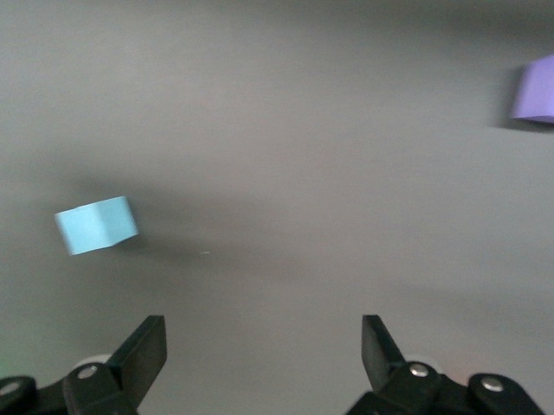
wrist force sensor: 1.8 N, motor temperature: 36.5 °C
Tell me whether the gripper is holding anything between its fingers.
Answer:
No, nothing is held.
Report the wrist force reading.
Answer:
1.8 N
Depth-wise, the purple block at column 535, row 89 or the blue block at column 96, row 224: which comes first?
Answer:
purple block
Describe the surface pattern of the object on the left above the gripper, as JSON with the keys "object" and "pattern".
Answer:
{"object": "light blue block", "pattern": "plain"}
Using depth, how far is the blue block at column 96, row 224 from the purple block at column 535, row 89, in mm? A rough figure will do. Number only.
Answer:
530
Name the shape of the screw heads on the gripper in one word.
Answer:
Round
